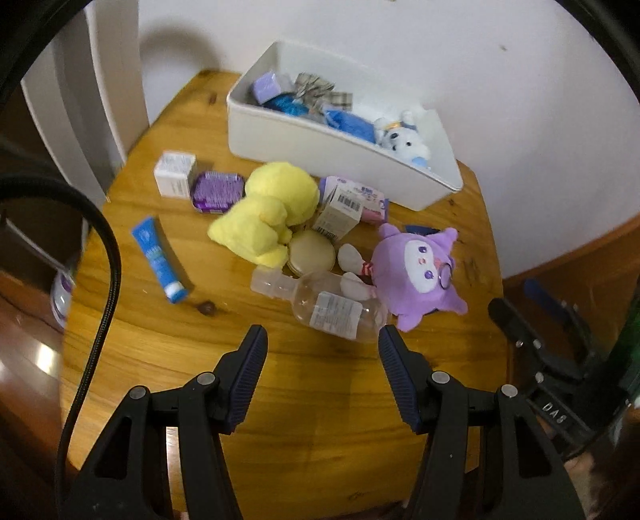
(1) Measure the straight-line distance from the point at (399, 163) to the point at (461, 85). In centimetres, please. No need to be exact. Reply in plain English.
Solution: It's about 24 centimeters.
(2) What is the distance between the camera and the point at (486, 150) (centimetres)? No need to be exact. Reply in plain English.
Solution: 35 centimeters from the camera.
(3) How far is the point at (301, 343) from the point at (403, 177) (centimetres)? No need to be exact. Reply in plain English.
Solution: It's about 20 centimeters.
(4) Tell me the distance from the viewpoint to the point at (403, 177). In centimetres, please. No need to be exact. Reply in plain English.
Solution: About 25 centimeters from the camera.
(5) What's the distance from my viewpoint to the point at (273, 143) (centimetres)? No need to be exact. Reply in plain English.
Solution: About 23 centimeters.
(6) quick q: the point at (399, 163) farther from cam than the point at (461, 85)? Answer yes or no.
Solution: no
